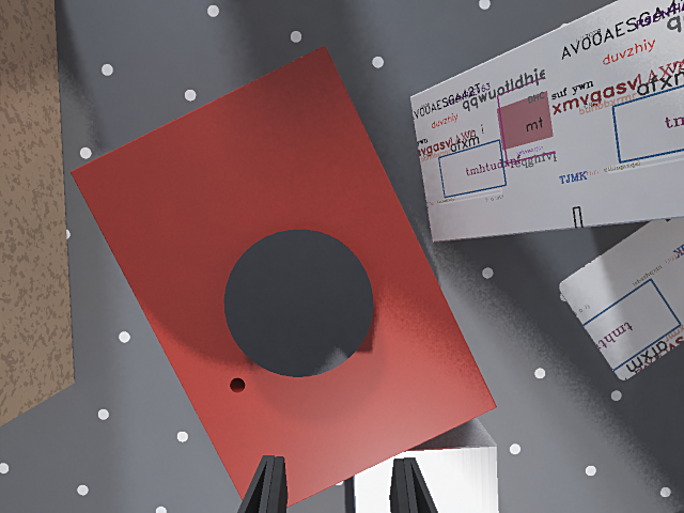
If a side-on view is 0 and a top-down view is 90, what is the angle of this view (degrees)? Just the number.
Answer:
86
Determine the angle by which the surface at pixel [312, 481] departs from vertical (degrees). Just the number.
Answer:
90
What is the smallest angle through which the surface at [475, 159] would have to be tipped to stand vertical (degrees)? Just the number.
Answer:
37
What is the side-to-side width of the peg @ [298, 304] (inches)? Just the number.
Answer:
2
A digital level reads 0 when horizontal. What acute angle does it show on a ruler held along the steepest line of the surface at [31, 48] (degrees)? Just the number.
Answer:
90
